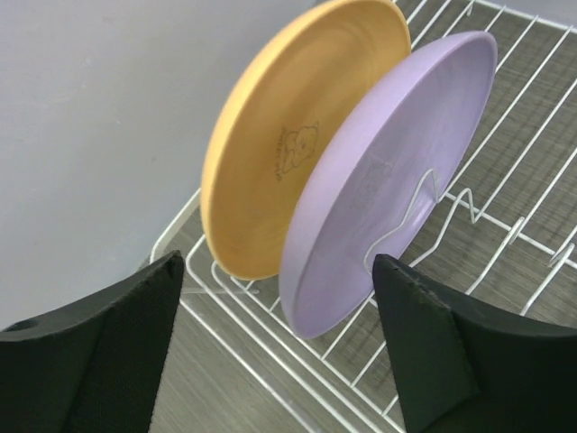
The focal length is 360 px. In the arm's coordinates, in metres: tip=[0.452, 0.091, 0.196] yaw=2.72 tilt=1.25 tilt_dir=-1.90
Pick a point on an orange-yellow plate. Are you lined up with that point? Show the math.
Orange-yellow plate: pixel (299, 89)
Where the gripper would land if lowered straight down: (286, 265)
Error right in the picture ≈ 0.003 m
Error up in the picture ≈ 0.113 m
Picture right, in the arm's axes = (cos(yaw), sin(yaw)) = (cos(2.72), sin(2.72)) = (-0.912, 0.409)
Picture up, in the arm's axes = (-sin(yaw), cos(yaw)) = (-0.409, -0.912)
Move = error right · picture right + error up · picture up = 0.003 · (-0.912, 0.409) + 0.113 · (-0.409, -0.912) = (-0.049, -0.102) m
New position = tip + move = (0.452, 0.091) + (-0.049, -0.102) = (0.403, -0.011) m
Distance to move = √((-0.049)² + (-0.102)²) = 0.113 m
Lined up (within 0.02 m)? 0.113 ≥ 0.02, so no
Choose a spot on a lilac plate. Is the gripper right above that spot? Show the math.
Lilac plate: pixel (411, 126)
Where the gripper would land if lowered straight down: (286, 265)
Error right in the picture ≈ 0.065 m
Error up in the picture ≈ 0.084 m
Picture right, in the arm's axes = (cos(yaw), sin(yaw)) = (cos(2.72), sin(2.72)) = (-0.912, 0.409)
Picture up, in the arm's axes = (-sin(yaw), cos(yaw)) = (-0.409, -0.912)
Move = error right · picture right + error up · picture up = 0.065 · (-0.912, 0.409) + 0.084 · (-0.409, -0.912) = (-0.094, -0.050) m
New position = tip + move = (0.452, 0.091) + (-0.094, -0.050) = (0.358, 0.041) m
Distance to move = √((-0.094)² + (-0.050)²) = 0.106 m
Lined up (within 0.02 m)? 0.106 ≥ 0.02, so no
